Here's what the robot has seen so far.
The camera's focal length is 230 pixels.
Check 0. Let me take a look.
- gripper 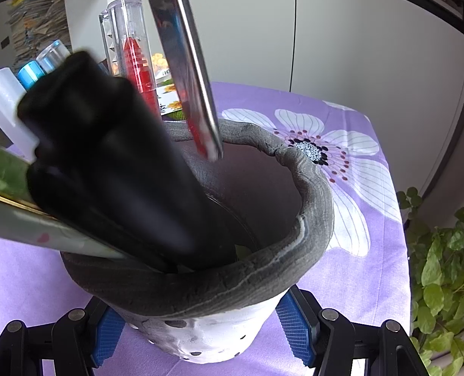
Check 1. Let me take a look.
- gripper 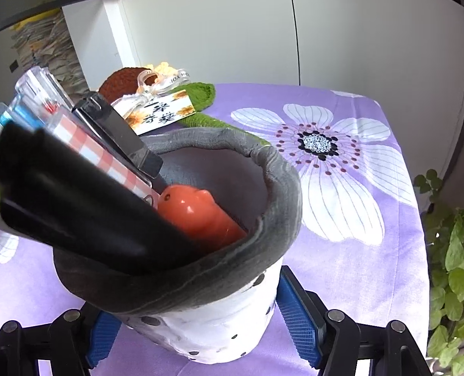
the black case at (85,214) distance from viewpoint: 37 millimeters
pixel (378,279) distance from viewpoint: 124 millimeters
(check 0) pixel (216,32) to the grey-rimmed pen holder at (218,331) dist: 684 millimeters
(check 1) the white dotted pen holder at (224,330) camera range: 66 millimeters
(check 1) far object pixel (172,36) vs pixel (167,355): pixel (172,36)
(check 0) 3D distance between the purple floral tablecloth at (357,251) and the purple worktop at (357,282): 27 millimeters
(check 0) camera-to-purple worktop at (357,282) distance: 136 millimeters
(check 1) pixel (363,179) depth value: 198 millimeters
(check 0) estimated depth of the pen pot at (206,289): 49 millimeters
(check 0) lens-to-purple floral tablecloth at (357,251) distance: 156 millimeters
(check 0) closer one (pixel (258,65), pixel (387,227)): pixel (387,227)
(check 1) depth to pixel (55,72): 849 millimeters
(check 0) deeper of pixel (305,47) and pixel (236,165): pixel (305,47)
